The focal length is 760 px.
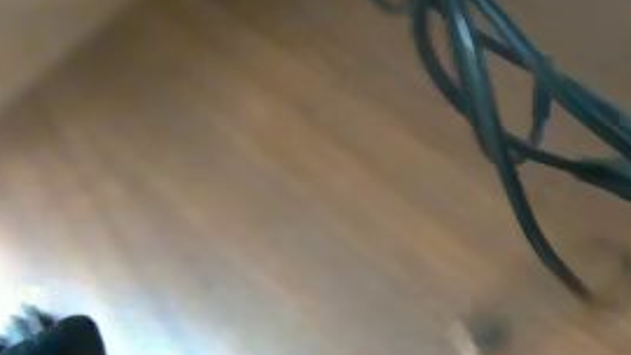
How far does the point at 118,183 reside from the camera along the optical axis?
2.628ft

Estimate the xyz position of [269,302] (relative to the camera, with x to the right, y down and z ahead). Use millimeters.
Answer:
(-31, 95, 617)

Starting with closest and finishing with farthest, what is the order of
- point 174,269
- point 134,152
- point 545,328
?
point 545,328, point 174,269, point 134,152

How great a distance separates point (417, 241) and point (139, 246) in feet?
0.900

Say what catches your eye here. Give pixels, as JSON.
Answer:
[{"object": "cables", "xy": [494, 29]}]

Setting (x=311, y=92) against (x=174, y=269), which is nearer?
(x=174, y=269)

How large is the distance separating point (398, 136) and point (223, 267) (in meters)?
0.180

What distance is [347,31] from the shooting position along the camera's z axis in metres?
0.777

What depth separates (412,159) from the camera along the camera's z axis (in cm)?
62.9

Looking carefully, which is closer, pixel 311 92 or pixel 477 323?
pixel 477 323

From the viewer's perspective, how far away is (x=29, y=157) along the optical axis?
905 mm

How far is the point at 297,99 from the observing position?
74.9cm

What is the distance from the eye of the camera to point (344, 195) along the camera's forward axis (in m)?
0.643

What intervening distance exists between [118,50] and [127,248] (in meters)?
0.322

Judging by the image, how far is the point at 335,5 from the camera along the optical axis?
81.3cm

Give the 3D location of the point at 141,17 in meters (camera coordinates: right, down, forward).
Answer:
(-0.212, -0.202, 0.988)

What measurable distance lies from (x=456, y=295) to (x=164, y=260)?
0.280m

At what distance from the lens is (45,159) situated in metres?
0.885
